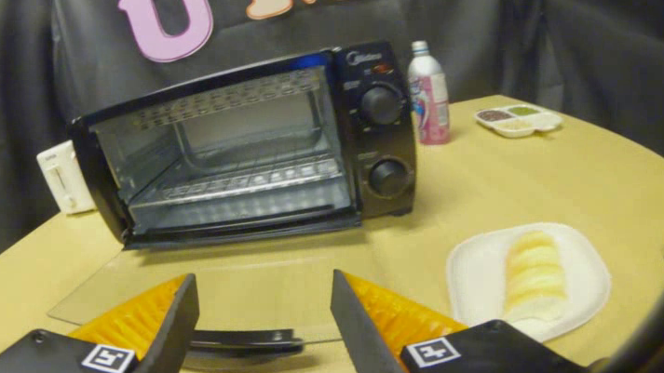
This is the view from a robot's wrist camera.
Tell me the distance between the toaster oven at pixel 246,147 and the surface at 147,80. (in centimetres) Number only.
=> 48.9
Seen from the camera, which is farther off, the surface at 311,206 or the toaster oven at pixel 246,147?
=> toaster oven at pixel 246,147
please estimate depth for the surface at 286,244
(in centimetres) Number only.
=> 32.5
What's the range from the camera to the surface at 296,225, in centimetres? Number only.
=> 30.6
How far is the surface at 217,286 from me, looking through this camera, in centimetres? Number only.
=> 26.8
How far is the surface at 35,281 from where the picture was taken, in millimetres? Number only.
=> 265
